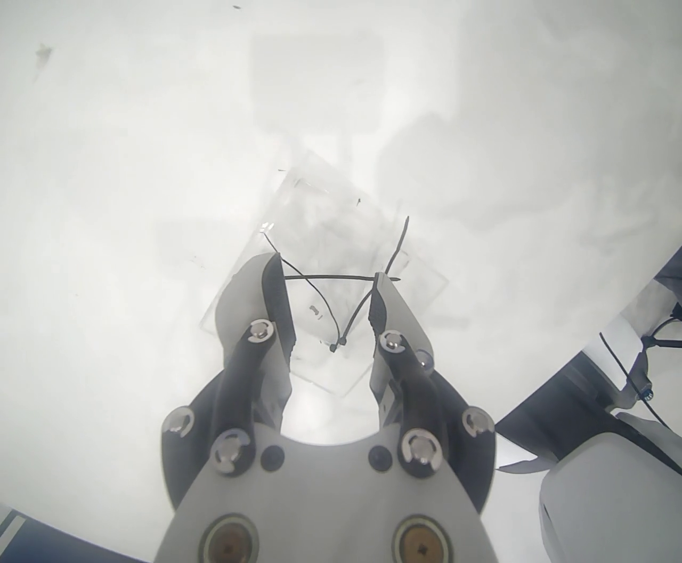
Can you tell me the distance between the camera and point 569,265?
174 mm

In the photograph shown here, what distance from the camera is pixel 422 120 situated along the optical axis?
0.14m

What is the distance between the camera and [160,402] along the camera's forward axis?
204 millimetres

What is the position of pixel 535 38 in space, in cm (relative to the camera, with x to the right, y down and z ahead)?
(11.0, -13.1, 12.2)

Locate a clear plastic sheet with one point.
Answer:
(318, 224)

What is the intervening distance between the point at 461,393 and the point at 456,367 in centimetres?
3.0

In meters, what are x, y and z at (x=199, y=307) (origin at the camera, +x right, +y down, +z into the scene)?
(-0.090, 0.018, 0.173)

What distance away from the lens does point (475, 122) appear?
0.14m

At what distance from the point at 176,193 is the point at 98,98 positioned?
2.43 inches

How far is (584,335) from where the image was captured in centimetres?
19.9

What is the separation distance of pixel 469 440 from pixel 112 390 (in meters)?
0.26

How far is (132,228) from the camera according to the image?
0.15 metres

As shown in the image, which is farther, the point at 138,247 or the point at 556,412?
the point at 556,412

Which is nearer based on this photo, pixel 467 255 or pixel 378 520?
pixel 378 520

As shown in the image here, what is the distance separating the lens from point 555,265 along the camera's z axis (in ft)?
0.57

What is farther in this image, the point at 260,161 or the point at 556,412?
the point at 556,412

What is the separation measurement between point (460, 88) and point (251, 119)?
11.3cm

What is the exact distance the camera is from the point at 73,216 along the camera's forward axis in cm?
14.7
